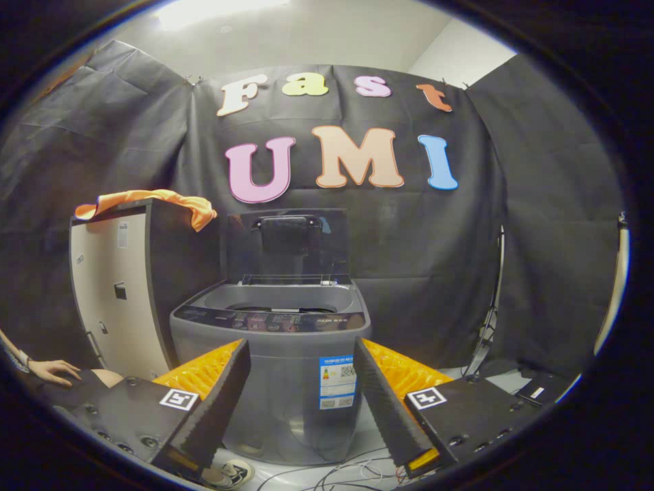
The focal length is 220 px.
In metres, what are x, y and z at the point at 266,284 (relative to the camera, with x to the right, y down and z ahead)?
(-0.168, 0.124, 0.593)

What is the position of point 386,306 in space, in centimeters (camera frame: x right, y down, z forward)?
(23.6, 26.9, 82.1)

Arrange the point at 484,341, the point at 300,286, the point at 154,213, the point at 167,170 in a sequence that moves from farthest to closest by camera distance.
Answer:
the point at 484,341
the point at 167,170
the point at 300,286
the point at 154,213

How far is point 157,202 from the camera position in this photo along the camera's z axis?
1.061ft

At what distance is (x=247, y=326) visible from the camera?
0.34 meters

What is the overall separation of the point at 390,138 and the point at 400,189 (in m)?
0.25

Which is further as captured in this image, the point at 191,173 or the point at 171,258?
the point at 191,173

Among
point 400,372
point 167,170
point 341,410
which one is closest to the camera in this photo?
point 400,372

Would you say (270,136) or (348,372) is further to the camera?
(270,136)

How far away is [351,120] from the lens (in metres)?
0.79

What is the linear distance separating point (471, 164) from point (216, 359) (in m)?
1.13

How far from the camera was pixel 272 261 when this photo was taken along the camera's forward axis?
0.62 meters

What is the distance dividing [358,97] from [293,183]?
58.4 cm

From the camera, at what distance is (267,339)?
0.32 meters

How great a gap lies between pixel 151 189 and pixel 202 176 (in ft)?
0.79

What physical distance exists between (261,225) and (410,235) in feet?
1.78

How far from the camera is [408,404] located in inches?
2.40

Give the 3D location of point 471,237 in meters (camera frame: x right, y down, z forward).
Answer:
(0.621, -0.045, 0.818)

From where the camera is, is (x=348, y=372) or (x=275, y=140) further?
(x=275, y=140)

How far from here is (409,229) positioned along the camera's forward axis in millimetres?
808

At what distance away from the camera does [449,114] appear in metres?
0.81

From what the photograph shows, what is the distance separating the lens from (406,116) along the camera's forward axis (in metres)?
0.80

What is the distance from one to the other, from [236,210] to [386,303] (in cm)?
72.8
